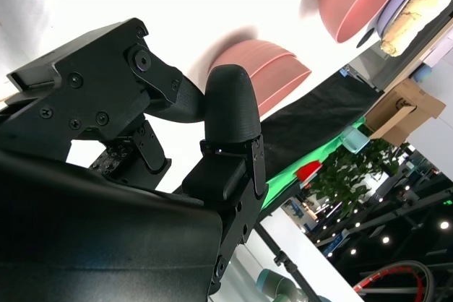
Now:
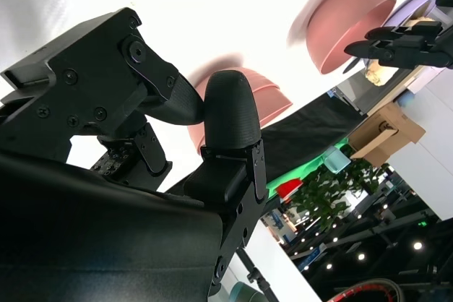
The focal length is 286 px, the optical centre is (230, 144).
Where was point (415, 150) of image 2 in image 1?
[436, 125]
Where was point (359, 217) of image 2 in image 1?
[380, 200]
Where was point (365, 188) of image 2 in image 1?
[385, 170]
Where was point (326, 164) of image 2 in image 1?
[345, 144]
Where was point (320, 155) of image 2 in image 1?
[338, 136]
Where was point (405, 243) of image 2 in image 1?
[431, 223]
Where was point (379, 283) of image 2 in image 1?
[406, 265]
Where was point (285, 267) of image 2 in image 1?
[310, 253]
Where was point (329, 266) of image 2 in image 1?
[353, 251]
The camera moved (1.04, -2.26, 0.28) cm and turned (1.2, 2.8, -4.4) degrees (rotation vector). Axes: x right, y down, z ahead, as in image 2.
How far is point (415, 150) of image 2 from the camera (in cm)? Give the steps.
Match in image 1: (436, 125)
Lens distortion: small
With the camera's turn undone = (436, 125) rotated by (-1.2, -2.8, 4.4) degrees = (416, 146)
Shift in y = 146 - 150 = -4 px, too small to triangulate
Depth ≈ 205.0 cm
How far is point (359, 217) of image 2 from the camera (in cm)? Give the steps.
Match in image 1: (380, 200)
Lens distortion: small
With the camera's turn undone = (380, 200) rotated by (-1.2, -2.8, 4.4) degrees = (358, 215)
Shift in y = 215 - 217 = -2 px, too small to triangulate
Depth ≈ 464.4 cm
